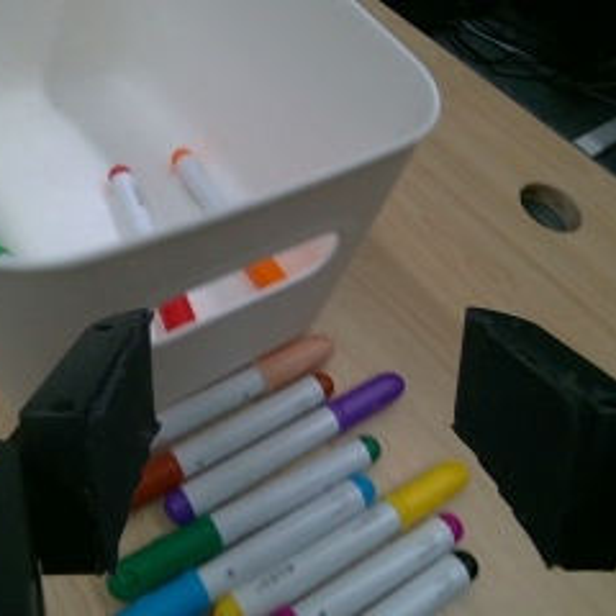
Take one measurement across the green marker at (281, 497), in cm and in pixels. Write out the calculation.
True span: about 13.2 cm
Edges: (108, 588), (379, 447)
Apparent span = sqrt((379 - 108)^2 + (588 - 447)^2) = 305 px
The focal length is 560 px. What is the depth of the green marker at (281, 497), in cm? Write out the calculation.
Distance from the camera = focal length * true span / apparent span = 560 * 13.2 / 305 = 24.2 cm
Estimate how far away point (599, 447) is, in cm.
6.7
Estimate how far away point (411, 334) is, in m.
0.323
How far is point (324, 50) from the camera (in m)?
0.242
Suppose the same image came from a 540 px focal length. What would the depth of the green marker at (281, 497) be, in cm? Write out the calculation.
Distance from the camera = focal length * true span / apparent span = 540 * 13.2 / 305 = 23.4 cm
